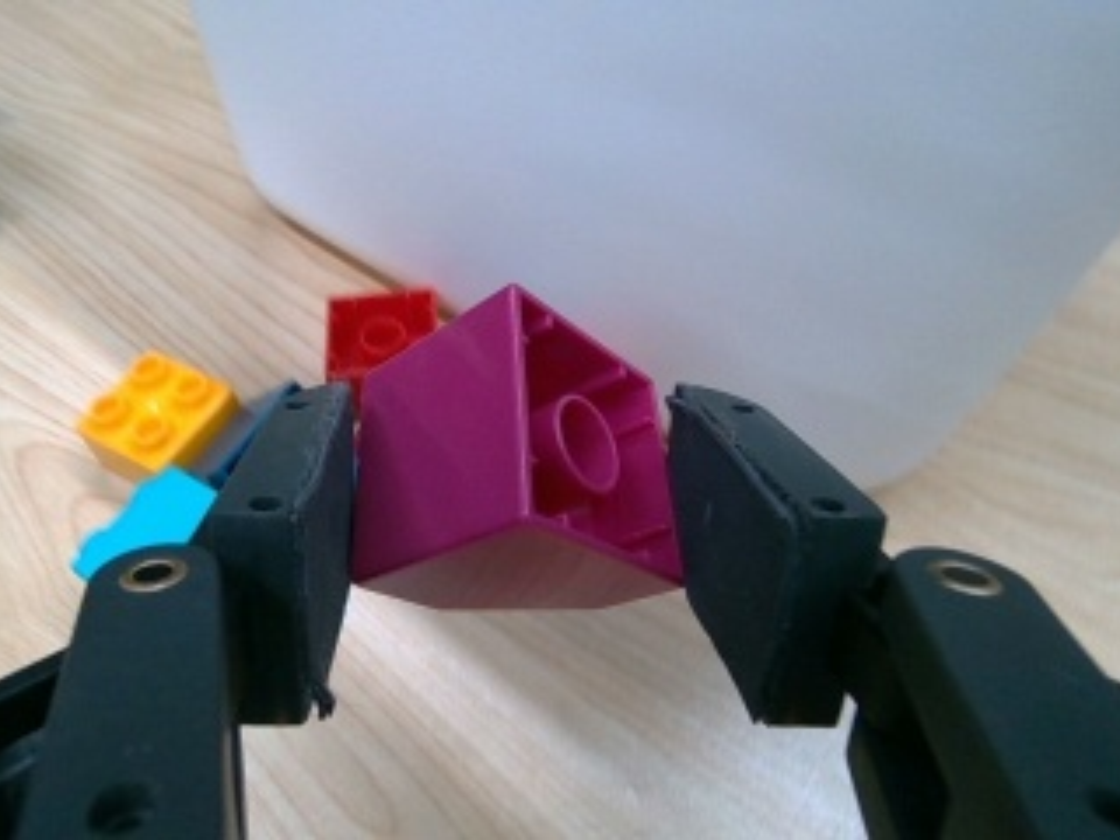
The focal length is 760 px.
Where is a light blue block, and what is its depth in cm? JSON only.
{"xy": [145, 519], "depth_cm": 17.1}
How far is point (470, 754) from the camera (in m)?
0.164
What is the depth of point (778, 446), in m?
0.085
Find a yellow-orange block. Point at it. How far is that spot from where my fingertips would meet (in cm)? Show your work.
Where the fingertips would meet: at (510, 464), depth ~ 11.2 cm
Yellow-orange block: at (155, 411), depth ~ 20.6 cm
Forward = object depth - fingertip depth = 20.6 - 11.2 = 9.4 cm
Right of the fingertips ~ -8.9 cm
Down from the fingertips ~ -0.9 cm
Straight-line distance = sqrt(forward**2 + right**2 + down**2) = sqrt(9.4**2 + (-8.9)**2 + (-0.9)**2) = 13.0 cm
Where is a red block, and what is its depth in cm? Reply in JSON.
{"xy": [383, 327], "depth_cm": 21.8}
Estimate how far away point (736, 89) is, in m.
0.123
